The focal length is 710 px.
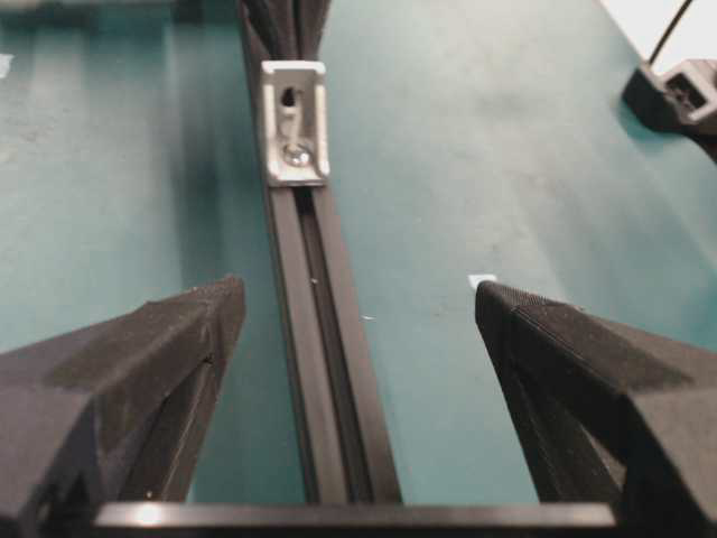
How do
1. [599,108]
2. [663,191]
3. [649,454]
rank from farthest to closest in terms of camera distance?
[599,108], [663,191], [649,454]

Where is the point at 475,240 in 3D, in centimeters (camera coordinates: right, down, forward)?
(4.9, -0.9, 27.2)

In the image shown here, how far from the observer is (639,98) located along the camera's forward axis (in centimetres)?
34.3

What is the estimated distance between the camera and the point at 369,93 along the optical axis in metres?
0.323

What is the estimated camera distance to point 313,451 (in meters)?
0.168

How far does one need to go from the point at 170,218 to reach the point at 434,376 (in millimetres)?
108

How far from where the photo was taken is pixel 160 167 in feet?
0.884

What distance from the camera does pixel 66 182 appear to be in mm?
257

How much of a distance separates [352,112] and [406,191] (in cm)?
5.1

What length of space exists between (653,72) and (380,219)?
0.179 metres

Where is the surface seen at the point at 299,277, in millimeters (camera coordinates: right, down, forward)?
(-13, 4, 202)

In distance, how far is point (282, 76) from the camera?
0.219 meters

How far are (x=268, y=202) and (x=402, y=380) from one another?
0.071m

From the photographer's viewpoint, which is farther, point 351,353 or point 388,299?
point 388,299

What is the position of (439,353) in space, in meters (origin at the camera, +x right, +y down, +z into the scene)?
(0.031, 0.029, 0.236)

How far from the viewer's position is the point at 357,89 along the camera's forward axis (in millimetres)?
324

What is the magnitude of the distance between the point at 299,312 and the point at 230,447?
1.77 inches

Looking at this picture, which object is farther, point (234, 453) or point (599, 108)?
point (599, 108)

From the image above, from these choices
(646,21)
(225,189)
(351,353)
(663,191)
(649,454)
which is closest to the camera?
(649,454)

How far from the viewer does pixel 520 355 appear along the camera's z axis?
0.443 ft

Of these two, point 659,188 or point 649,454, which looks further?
point 659,188

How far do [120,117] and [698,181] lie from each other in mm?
252

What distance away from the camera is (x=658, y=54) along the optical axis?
390 mm
